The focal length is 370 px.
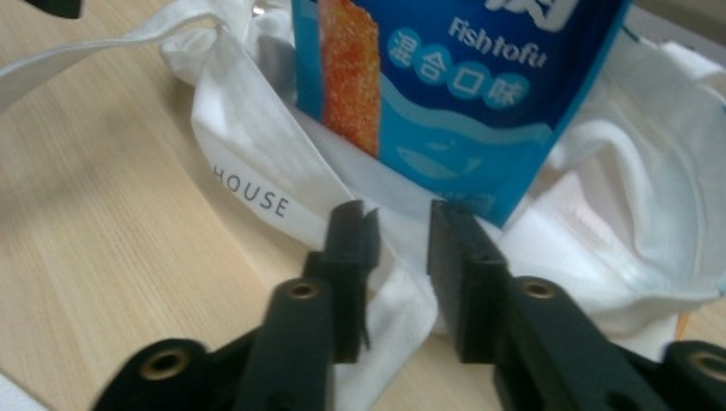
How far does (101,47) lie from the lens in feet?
0.63

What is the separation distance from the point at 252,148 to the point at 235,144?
0.01 m

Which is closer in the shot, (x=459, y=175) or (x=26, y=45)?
(x=459, y=175)

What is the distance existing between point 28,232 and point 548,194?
0.28m

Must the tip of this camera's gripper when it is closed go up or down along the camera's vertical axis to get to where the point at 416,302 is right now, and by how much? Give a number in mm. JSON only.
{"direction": "down", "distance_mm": 28}

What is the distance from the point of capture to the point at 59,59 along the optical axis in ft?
0.61

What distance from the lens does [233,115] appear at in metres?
0.19

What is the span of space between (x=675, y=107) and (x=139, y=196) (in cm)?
29.5

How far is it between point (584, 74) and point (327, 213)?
0.392 feet

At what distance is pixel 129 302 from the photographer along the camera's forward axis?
0.18 metres

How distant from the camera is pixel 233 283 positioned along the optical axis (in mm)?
194

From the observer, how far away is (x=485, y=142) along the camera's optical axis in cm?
16.9

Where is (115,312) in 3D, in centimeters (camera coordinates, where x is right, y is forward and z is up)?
(-12.0, 17.9, -5.2)

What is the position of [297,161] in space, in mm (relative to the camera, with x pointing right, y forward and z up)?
(-30, 170, 20)

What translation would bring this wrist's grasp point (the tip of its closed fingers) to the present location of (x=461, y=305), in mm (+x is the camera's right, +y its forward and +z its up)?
(12, -34, -15)

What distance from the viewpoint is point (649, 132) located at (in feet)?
0.64

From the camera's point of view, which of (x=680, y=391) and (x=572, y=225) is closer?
(x=680, y=391)

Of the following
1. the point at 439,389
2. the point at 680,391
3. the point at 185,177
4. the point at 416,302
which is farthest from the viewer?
the point at 185,177

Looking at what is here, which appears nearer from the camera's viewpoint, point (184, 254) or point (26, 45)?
point (184, 254)

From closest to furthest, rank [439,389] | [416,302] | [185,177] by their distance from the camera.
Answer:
1. [416,302]
2. [439,389]
3. [185,177]

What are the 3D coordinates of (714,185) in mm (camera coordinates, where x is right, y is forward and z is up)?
(164, 172, 9)

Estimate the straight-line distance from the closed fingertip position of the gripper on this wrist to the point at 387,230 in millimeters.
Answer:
70

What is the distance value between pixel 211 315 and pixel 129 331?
1.46 inches

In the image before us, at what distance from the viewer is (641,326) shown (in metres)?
0.16

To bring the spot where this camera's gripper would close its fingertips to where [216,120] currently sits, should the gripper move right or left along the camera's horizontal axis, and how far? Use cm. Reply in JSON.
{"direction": "left", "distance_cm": 8.5}

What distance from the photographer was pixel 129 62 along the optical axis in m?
0.29

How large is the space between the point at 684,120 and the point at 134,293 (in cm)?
28.7
